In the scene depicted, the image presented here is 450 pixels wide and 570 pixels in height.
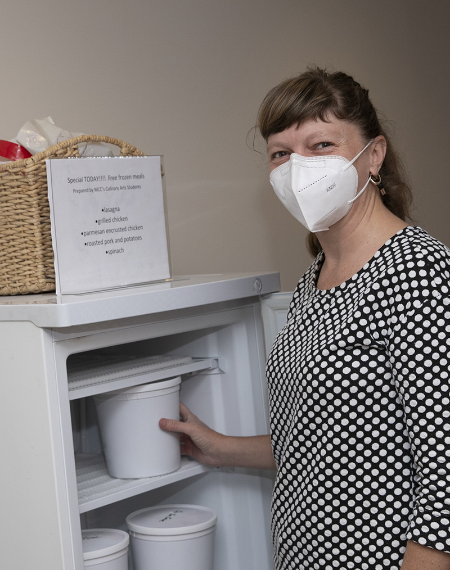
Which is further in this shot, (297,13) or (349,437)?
(297,13)

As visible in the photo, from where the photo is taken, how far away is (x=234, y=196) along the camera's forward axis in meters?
2.21

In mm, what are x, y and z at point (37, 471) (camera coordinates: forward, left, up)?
(1171, 300, -299)

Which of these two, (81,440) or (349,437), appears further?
(81,440)

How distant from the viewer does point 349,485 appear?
1.12 m

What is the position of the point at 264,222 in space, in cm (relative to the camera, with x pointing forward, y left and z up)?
(230, -12, 19)

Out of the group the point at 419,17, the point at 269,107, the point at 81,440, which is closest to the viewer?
the point at 269,107

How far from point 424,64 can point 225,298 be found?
194 cm

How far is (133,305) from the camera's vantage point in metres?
1.22

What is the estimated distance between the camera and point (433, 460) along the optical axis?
100 centimetres

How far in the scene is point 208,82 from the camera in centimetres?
214

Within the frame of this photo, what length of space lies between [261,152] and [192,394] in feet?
2.90

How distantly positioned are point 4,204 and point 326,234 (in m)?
0.59

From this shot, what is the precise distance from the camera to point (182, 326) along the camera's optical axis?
1405 mm

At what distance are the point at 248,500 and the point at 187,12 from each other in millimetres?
1331

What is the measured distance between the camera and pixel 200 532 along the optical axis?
1449mm

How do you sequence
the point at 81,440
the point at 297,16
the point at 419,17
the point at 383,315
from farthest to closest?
the point at 419,17
the point at 297,16
the point at 81,440
the point at 383,315

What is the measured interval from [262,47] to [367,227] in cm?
123

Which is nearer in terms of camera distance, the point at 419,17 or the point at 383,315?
the point at 383,315

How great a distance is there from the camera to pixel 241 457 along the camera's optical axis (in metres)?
1.50

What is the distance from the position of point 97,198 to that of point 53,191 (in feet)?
0.30

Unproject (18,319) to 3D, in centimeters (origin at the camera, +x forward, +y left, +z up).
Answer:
(117, 33, -5)

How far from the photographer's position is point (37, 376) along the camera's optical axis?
1.16m
